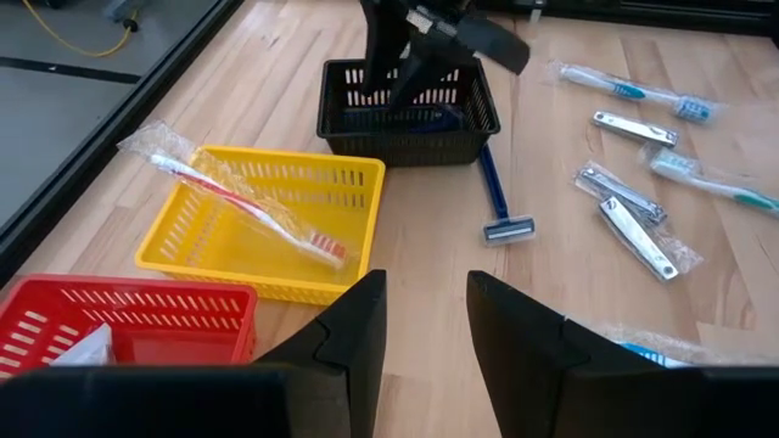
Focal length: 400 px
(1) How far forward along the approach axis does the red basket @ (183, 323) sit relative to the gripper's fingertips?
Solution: 134 millimetres.
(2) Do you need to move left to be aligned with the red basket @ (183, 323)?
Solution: Yes.
